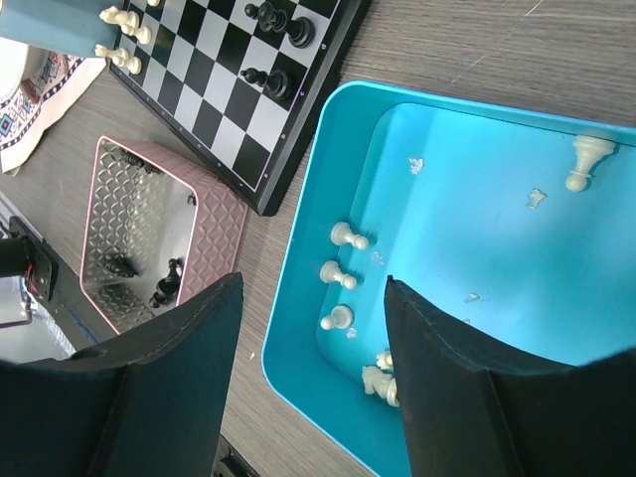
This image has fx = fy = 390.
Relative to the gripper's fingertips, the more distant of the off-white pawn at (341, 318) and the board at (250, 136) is the board.
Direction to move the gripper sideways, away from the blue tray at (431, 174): left.
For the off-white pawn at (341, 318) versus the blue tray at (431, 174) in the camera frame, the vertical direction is down.
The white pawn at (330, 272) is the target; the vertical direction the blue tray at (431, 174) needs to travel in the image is down.
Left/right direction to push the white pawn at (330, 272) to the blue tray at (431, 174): right.
